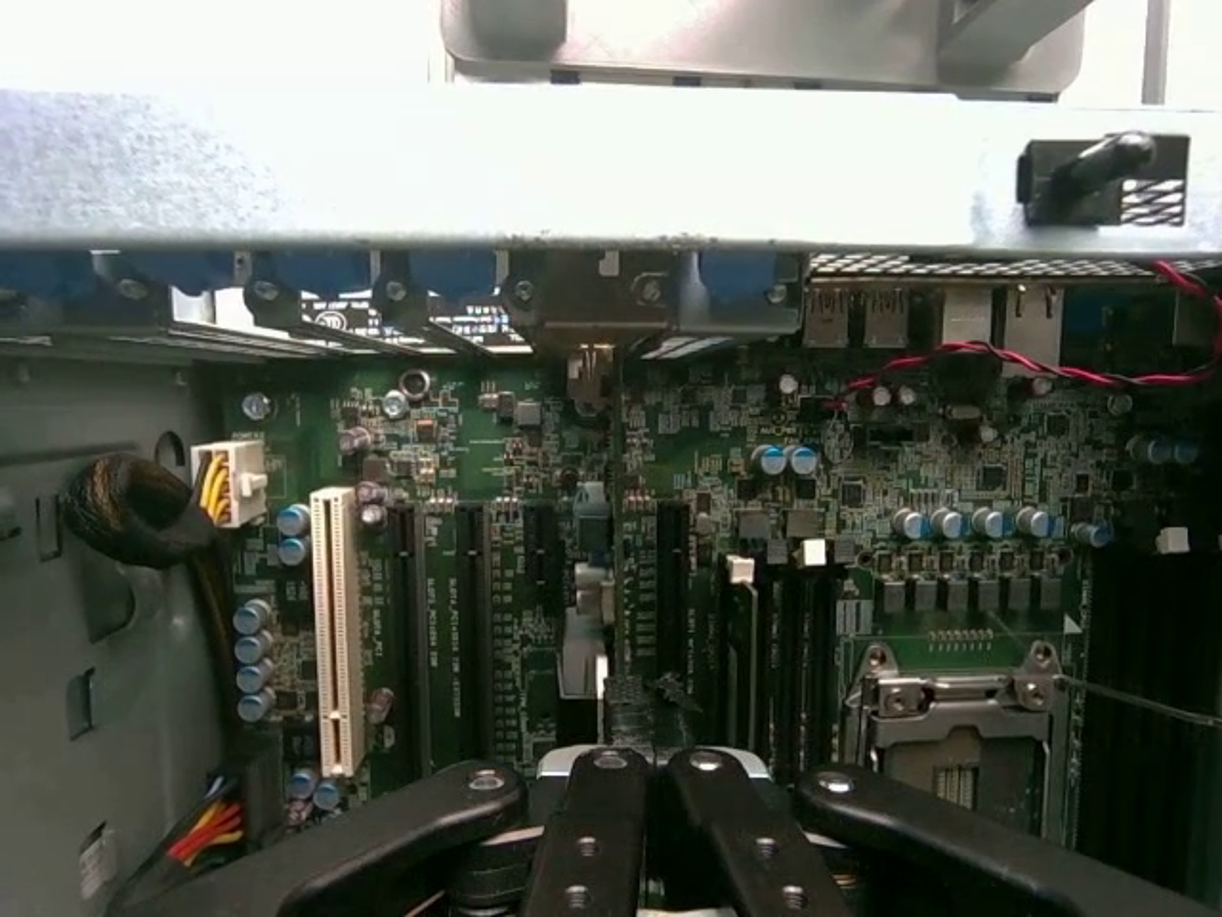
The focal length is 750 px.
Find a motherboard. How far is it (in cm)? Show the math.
Position in the image: (778, 549)
Edge pixels: (235, 557), (1091, 565)
Span in the image = √((1091 − 235)² + (565 − 557)²) = 856 px
Real span ≈ 27.3 cm
Depth = focal length × real span ÷ span in the image = 750 × 27.3 ÷ 856 = 23.9 cm
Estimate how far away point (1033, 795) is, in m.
0.25
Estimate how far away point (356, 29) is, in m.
0.23
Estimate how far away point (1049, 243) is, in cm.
8.4
